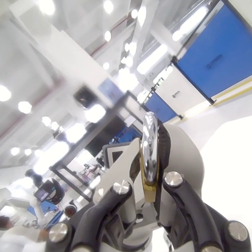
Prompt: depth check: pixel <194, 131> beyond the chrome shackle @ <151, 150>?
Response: yes

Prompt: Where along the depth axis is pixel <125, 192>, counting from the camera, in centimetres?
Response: 8.0

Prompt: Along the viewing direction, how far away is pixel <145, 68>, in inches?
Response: 228.5

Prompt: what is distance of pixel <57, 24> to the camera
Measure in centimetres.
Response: 375.8

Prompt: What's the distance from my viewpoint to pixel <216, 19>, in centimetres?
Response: 212.9

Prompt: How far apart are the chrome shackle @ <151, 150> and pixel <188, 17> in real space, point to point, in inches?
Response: 271.9

